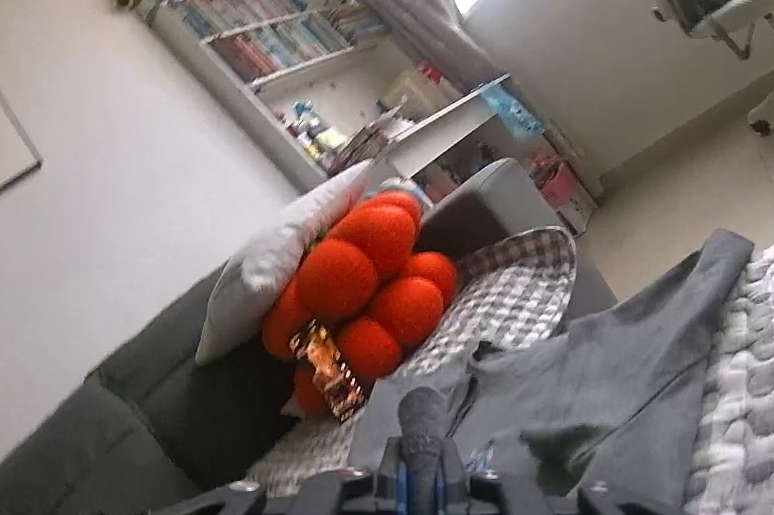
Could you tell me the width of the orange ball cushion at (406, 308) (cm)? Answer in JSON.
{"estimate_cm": 10}

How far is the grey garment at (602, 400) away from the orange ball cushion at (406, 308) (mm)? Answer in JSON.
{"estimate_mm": 523}

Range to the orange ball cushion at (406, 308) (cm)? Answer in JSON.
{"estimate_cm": 79}

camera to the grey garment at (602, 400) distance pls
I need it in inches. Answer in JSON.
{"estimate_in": 11}

